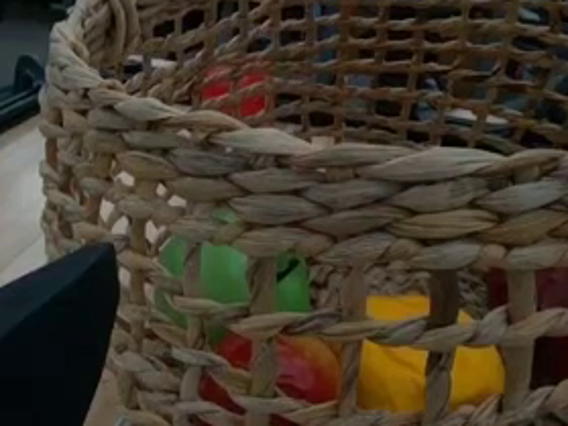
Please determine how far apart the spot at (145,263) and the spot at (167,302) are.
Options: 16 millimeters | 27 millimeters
16 millimeters
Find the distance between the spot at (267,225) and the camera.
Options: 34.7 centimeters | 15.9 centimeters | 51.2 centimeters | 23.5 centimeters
15.9 centimeters
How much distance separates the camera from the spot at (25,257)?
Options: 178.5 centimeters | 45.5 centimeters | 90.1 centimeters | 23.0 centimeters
45.5 centimeters
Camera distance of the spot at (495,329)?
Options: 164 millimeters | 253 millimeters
164 millimeters
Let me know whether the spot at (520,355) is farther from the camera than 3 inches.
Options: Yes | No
Yes
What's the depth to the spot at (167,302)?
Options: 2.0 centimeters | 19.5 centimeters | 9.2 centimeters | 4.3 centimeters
19.5 centimeters
